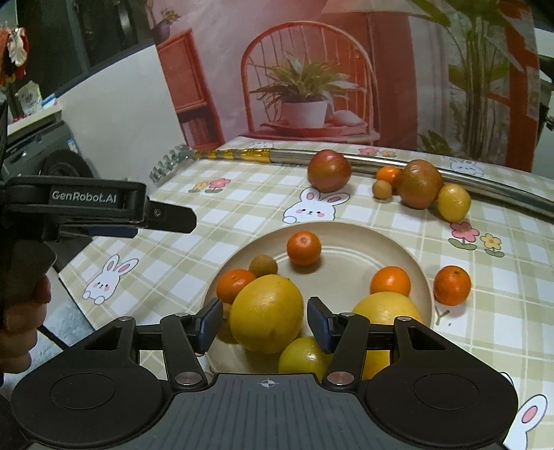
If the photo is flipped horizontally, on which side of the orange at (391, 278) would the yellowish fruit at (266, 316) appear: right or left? right
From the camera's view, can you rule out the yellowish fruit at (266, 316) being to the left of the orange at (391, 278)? no
